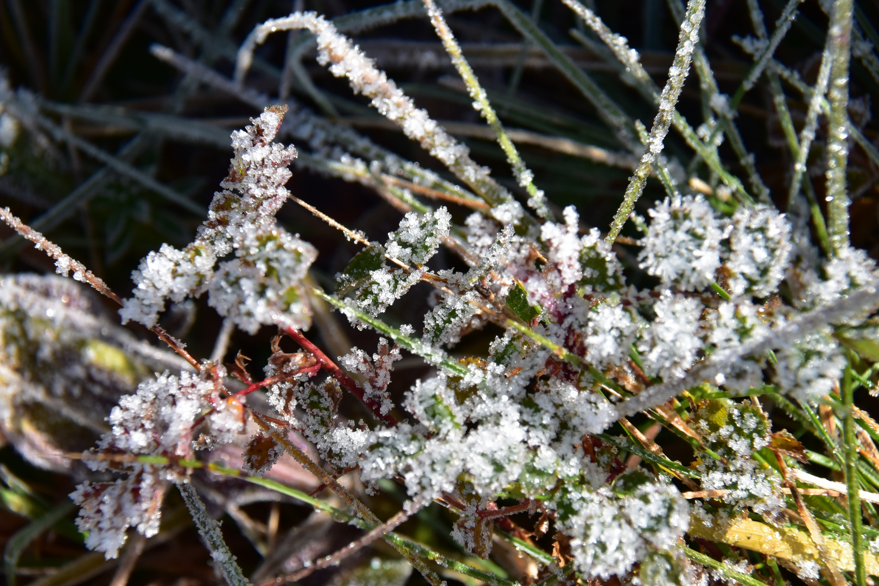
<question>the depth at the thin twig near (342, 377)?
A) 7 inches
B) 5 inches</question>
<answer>B</answer>
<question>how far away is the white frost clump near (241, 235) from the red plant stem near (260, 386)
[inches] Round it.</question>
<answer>1 inch</answer>
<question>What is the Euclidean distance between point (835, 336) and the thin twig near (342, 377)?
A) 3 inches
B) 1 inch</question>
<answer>A</answer>
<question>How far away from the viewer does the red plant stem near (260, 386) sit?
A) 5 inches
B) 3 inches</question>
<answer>A</answer>
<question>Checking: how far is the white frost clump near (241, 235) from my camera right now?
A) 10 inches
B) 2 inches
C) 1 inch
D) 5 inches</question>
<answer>D</answer>
